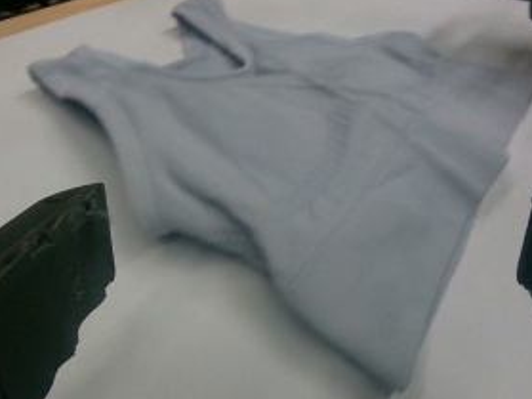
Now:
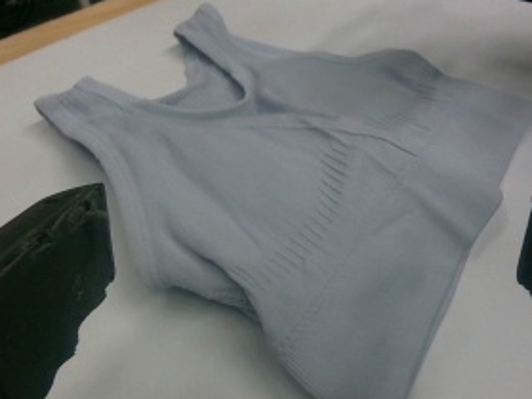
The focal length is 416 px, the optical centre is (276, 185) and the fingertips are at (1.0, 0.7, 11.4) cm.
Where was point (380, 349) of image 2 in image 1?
[392, 293]
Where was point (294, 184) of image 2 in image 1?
[299, 136]
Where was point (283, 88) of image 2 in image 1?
[282, 61]
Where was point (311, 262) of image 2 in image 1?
[318, 206]
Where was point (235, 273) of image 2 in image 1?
[239, 213]
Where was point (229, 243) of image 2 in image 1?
[233, 186]
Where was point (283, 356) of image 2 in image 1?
[291, 294]
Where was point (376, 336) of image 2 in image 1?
[387, 280]
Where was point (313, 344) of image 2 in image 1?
[322, 283]
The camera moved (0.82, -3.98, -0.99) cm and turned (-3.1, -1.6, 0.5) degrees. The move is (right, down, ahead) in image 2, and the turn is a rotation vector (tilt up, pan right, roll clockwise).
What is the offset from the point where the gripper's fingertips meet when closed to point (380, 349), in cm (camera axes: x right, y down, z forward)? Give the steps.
Match in image 1: (392, 293)
Lens distortion: small
Corrected for the turn = (392, 293) rotated by (3.1, 1.6, -0.5) degrees = (404, 269)
Parallax in y = 269 - 349 = -80 px
Pixels from centre = 269 - 185 = 84 px
Depth = (focal length × move down - pixels from centre × move ahead) / parallax = (416 × (-3.98) - 84 × (-0.99)) / (-80) = (-1655.68 - (-83.16)) / (-80) = -1572.52 / (-80) = 19.7 cm
Right of the camera = (x - centre x) × depth / focal length = (380 - 276) × 19.7 / 416 = 4.9 cm
Down from the camera = (y - centre y) × depth / focal length = (349 - 185) × 19.7 / 416 = 7.8 cm
From the fingertips = (right, down, depth) - fingertips = (4.9, 7.8, 19.7) - (1.0, 0.7, 11.4) = (3.9, 7.1, 8.3) cm
Between the fingers? no
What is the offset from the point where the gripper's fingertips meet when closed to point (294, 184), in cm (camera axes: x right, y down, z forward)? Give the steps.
Match in image 1: (299, 136)
Lens distortion: small
Corrected for the turn = (299, 136) rotated by (3.1, 1.6, -0.5) degrees = (310, 113)
Parallax in y = 113 - 184 = -71 px
Pixels from centre = 113 - 185 = -72 px
Depth = (focal length × move down - pixels from centre × move ahead) / parallax = (416 × (-3.98) - (-72) × (-0.99)) / (-71) = (-1655.68 - 71.28) / (-71) = -1726.96 / (-71) = 24.3 cm
Right of the camera = (x - centre x) × depth / focal length = (294 - 276) × 24.3 / 416 = 1.1 cm
Down from the camera = (y - centre y) × depth / focal length = (184 - 185) × 24.3 / 416 = -0.1 cm
From the fingertips = (right, down, depth) - fingertips = (1.1, -0.1, 24.3) - (1.0, 0.7, 11.4) = (0.1, -0.8, 12.9) cm
Between the fingers? no
